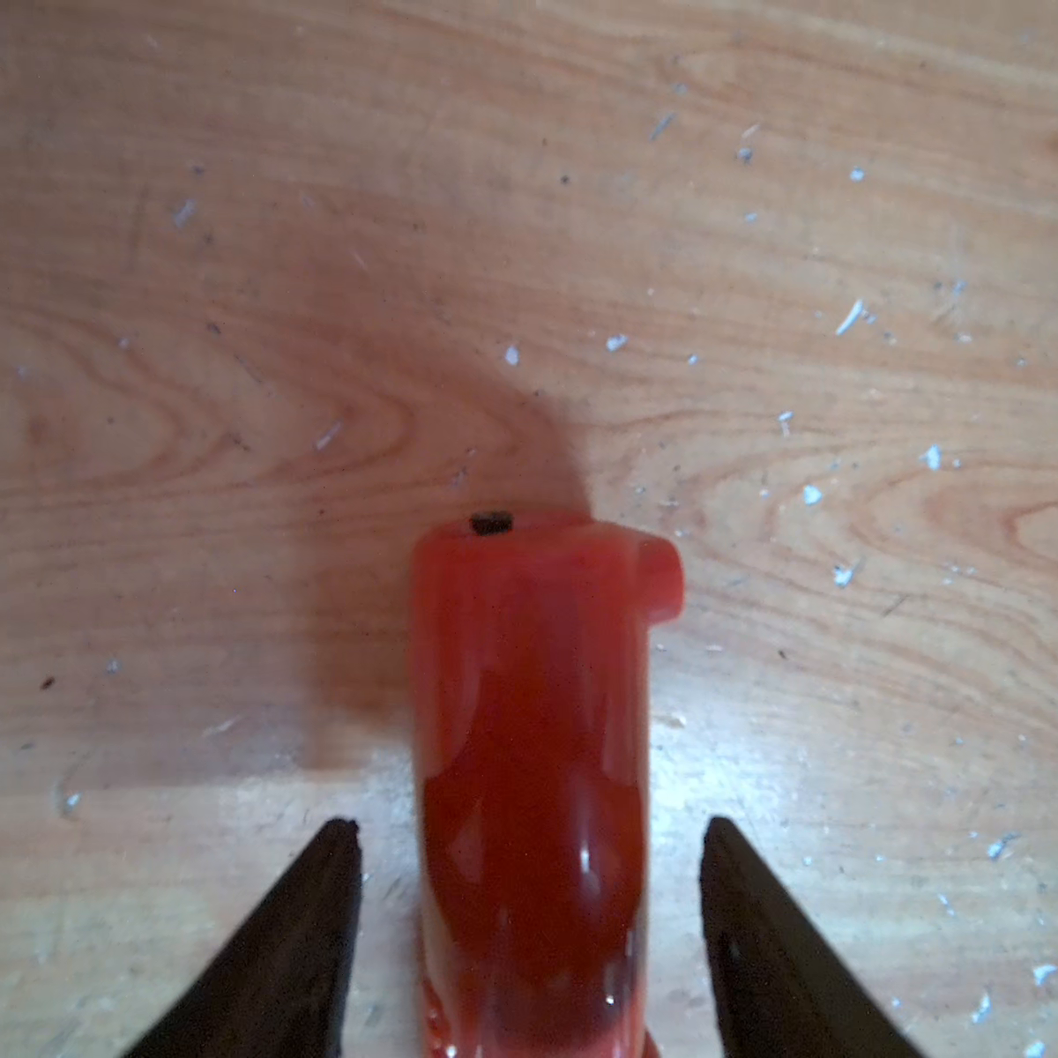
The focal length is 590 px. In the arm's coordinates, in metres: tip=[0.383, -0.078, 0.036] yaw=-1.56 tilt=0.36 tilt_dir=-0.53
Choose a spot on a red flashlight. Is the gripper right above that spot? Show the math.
Red flashlight: at (530, 733)
Where the gripper would land: (525, 846)
Offset right in the picture ~ -0.003 m
Offset up in the picture ~ 0.026 m
Picture right, in the arm's axes = (cos(yaw), sin(yaw)) = (cos(-1.56), sin(-1.56)) = (0.011, -1.000)
Picture up, in the arm's axes = (-sin(yaw), cos(yaw)) = (1.000, 0.011)
Move = offset right * picture right + offset up * picture up = -0.003 * (0.011, -1.000) + 0.026 * (1.000, 0.011) = (0.026, 0.003) m
Goal = tip + move = (0.383, -0.078) + (0.026, 0.003) = (0.409, -0.075) m
Distance to move = sqrt(0.026**2 + 0.003**2) = 0.026 m
Lined up (within 0.02 m)? 0.026 >= 0.02, so no
